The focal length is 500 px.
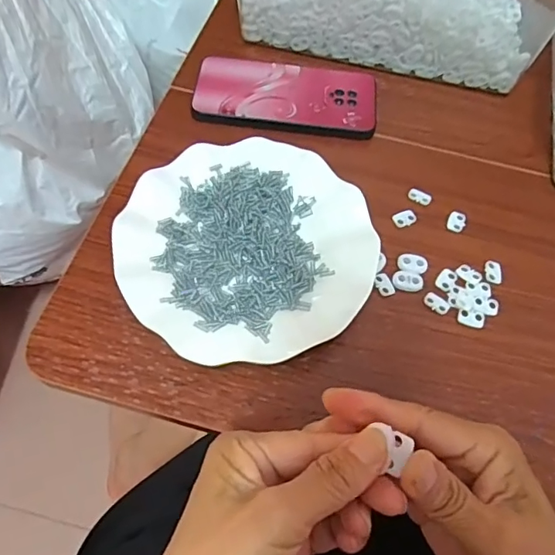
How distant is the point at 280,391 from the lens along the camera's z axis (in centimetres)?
33.6

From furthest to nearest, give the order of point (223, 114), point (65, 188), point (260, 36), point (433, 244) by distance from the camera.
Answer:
point (65, 188)
point (260, 36)
point (223, 114)
point (433, 244)

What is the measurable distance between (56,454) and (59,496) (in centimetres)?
6.3

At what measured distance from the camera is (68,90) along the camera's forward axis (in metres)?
0.643

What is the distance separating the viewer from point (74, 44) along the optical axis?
2.136 feet

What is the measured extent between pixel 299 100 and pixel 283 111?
1.9 cm

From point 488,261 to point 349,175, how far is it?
133 millimetres

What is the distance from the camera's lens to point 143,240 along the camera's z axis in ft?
1.203

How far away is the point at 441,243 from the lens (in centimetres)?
39.9

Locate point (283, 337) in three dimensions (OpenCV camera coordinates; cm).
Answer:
(0.4, 4.0, 33.8)

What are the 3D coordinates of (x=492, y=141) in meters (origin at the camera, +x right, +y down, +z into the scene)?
(0.195, -0.124, 0.459)

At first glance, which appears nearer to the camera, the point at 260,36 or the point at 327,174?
the point at 327,174

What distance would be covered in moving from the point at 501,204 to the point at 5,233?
644 millimetres

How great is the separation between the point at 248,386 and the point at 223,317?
0.049 m

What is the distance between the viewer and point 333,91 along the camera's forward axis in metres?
0.461

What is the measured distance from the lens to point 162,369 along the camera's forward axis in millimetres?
339

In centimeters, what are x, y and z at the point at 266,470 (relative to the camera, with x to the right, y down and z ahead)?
(-0.5, 8.7, 22.8)

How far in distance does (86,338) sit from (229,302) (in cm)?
10.1

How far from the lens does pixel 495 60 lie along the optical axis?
1.519 feet

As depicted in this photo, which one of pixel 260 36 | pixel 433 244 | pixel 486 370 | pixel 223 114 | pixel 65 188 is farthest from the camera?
pixel 65 188

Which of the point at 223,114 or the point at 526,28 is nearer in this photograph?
the point at 223,114

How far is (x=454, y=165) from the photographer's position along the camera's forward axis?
43.9cm
